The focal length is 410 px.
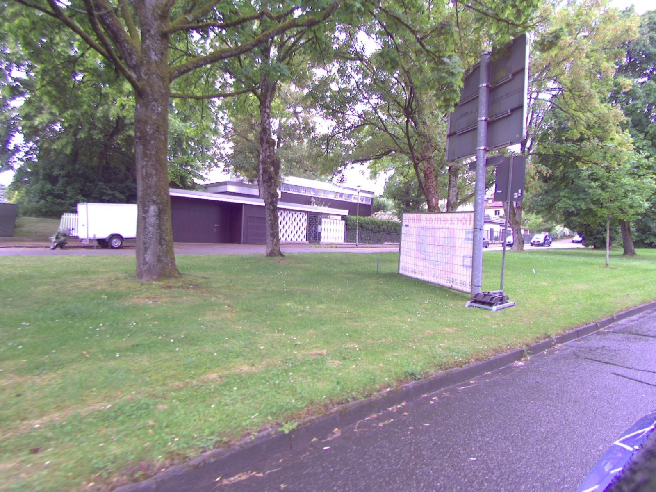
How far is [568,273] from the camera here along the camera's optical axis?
15219mm

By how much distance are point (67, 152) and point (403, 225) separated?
19.8 m

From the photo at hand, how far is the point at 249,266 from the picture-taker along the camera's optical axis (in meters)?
11.8

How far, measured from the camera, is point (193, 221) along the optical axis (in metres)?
28.6

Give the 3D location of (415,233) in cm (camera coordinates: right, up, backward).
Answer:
(239, 33, -1144)

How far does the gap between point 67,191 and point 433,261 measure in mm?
20188

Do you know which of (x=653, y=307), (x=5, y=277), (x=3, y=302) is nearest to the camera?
(x=3, y=302)

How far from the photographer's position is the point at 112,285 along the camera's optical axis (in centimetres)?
699

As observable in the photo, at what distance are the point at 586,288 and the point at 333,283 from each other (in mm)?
6716

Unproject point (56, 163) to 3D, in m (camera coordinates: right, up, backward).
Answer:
(-15.00, 4.39, -21.49)

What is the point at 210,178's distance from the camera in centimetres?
3531

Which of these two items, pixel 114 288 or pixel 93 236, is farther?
pixel 93 236

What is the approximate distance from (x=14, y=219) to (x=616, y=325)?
2419 cm

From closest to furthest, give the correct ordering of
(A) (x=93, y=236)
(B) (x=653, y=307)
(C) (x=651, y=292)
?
(B) (x=653, y=307) < (C) (x=651, y=292) < (A) (x=93, y=236)

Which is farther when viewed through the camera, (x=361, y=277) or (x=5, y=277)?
(x=361, y=277)

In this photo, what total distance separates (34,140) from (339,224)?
23959mm

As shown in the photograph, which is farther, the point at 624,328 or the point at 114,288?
the point at 624,328

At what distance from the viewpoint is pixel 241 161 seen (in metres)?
34.3

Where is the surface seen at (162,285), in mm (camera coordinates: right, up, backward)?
(-3017, -693, -7230)

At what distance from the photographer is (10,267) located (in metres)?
8.67

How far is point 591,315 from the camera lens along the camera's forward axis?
26.0ft

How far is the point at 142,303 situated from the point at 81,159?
23994 mm

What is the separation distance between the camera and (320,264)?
1312 centimetres
